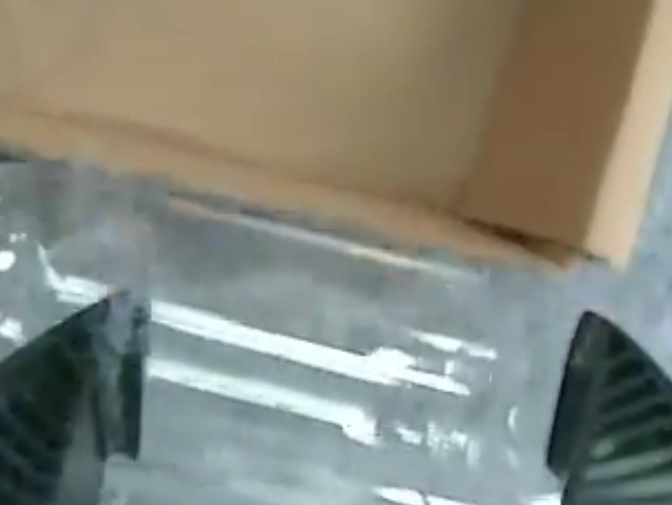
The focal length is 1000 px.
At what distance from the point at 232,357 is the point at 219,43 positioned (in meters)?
0.051

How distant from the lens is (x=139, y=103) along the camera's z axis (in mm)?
157

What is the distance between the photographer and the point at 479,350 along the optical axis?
169 millimetres

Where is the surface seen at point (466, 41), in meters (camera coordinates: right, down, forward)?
(0.021, -0.034, 0.162)

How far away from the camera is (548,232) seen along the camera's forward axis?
13.4cm

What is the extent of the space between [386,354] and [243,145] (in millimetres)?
41

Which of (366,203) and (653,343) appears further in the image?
(653,343)

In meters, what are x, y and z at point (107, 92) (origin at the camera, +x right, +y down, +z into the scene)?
(-0.036, -0.025, 0.156)

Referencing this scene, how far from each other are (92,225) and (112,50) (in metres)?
0.029

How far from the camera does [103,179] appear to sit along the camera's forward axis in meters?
0.158

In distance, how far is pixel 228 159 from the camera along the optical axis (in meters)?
0.160

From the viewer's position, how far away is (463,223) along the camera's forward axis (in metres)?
0.151

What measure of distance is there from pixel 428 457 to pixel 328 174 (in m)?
0.049

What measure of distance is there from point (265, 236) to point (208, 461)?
37mm

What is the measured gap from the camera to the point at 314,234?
0.536 feet

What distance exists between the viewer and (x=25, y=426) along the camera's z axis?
0.329 ft

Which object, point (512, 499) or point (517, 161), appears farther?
point (512, 499)

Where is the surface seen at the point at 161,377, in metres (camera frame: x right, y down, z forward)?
(-0.028, 0.020, 0.163)

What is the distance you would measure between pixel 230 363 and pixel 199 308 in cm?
1.0

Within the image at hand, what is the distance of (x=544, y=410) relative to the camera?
0.171 m
